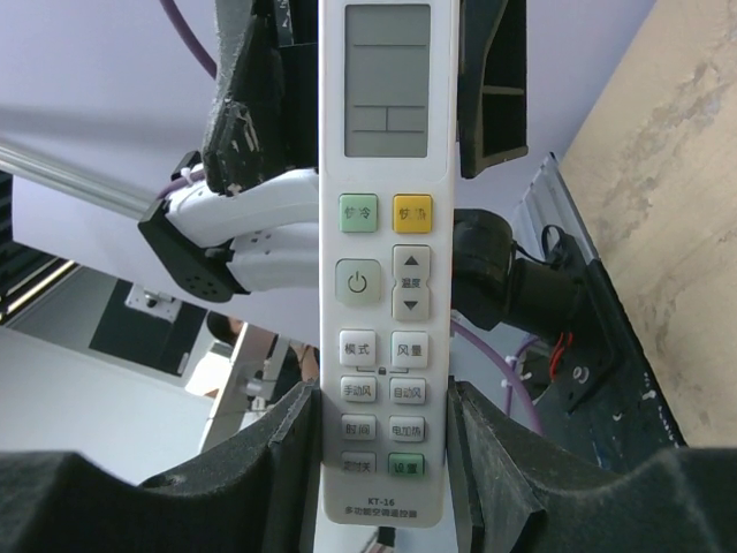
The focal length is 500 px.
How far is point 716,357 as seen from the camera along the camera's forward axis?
0.280 meters

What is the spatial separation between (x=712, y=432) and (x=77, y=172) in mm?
916

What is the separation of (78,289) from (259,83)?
12.913ft

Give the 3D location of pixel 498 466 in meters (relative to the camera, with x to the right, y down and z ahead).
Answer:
(0.020, 0.030, 0.076)

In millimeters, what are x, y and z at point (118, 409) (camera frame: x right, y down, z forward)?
(-1535, 817, 3111)

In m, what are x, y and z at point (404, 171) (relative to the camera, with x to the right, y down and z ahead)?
(0.009, -0.027, 0.128)

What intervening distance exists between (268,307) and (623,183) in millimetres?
697

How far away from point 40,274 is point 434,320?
160.20 inches

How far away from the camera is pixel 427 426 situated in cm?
13.6

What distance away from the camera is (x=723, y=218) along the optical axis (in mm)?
314

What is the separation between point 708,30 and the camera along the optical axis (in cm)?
40.8

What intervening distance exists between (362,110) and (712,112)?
0.363m

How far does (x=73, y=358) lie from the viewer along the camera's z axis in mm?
3243

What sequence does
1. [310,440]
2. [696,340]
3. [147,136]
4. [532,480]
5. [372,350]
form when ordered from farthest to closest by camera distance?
[147,136] → [696,340] → [372,350] → [310,440] → [532,480]

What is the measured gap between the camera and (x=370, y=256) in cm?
13.2

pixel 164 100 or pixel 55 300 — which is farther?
pixel 55 300

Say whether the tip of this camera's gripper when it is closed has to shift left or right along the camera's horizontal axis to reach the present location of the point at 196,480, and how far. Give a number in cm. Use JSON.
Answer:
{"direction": "left", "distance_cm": 2.7}

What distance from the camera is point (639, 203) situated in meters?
0.419

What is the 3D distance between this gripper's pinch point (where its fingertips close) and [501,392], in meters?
0.434

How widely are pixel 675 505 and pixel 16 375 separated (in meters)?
3.808

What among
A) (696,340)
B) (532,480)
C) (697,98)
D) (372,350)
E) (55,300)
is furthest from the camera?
(55,300)

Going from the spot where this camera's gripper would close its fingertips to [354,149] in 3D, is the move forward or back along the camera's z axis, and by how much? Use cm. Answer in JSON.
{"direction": "back", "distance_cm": 2.0}

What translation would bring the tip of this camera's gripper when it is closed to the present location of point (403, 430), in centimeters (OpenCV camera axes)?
(0.4, 1.4, -1.1)

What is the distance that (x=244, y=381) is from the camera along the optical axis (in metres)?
1.314

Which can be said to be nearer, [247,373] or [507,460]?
[507,460]

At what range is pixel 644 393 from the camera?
1.072ft

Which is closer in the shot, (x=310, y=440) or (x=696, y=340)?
(x=310, y=440)
